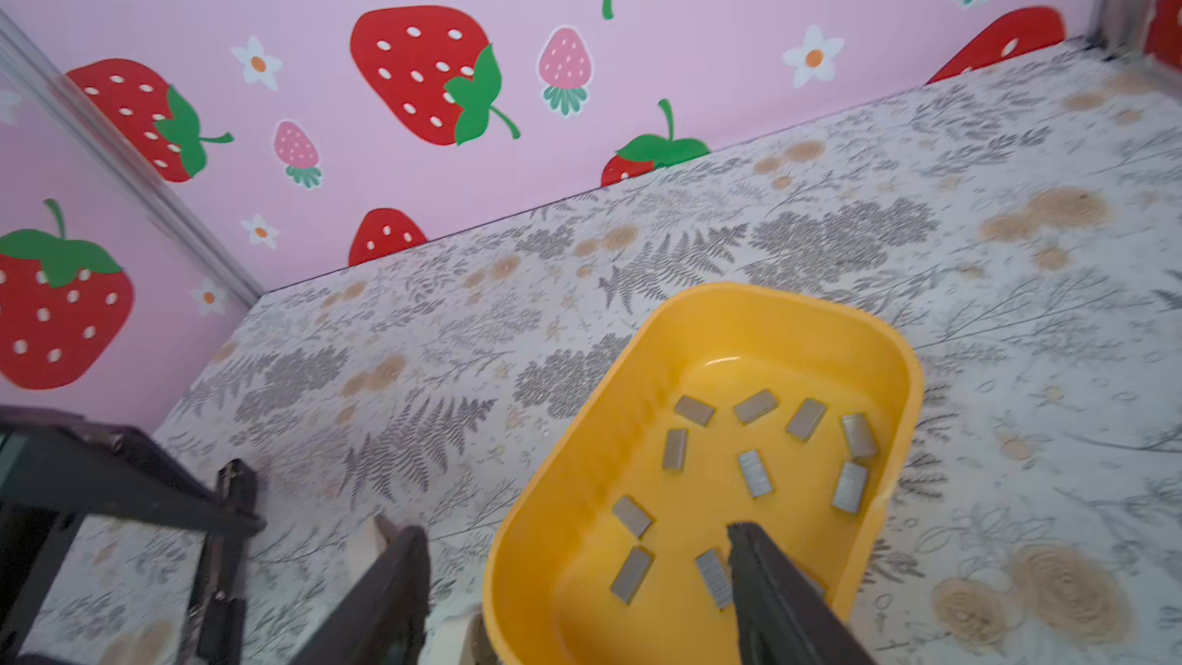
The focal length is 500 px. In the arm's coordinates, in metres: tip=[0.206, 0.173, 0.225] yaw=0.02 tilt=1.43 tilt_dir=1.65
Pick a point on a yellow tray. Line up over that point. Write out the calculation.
Yellow tray: pixel (611, 663)
Spot straight below the gripper: below the picture
Error right in the picture ~ -0.069 m
Error up in the picture ~ 0.054 m
Picture right, in the arm's axes = (cos(yaw), sin(yaw)) = (cos(0.02), sin(0.02)) = (1.000, 0.020)
Picture up, in the arm's axes = (-sin(yaw), cos(yaw)) = (-0.020, 1.000)
Move = error right * picture right + error up * picture up = -0.069 * (1.000, 0.020) + 0.054 * (-0.020, 1.000) = (-0.070, 0.053) m
New position = tip + move = (0.206, 0.173) + (-0.070, 0.053) = (0.136, 0.226) m
Distance to move = sqrt((-0.070)**2 + 0.053**2) = 0.088 m
Already lined up (within 0.02 m)? 0.088 >= 0.02, so no
